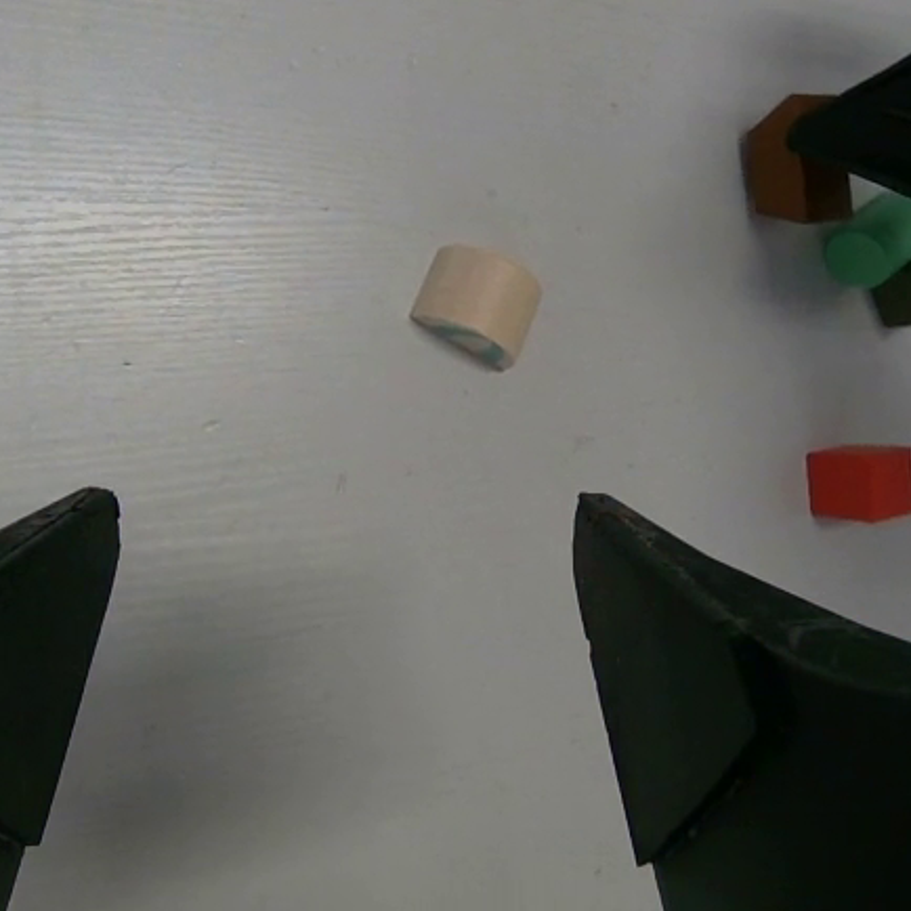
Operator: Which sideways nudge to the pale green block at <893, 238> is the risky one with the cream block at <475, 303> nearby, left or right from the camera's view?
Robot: left
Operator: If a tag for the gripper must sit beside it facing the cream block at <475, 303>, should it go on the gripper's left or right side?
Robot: right
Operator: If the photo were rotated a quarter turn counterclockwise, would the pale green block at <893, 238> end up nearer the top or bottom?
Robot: top
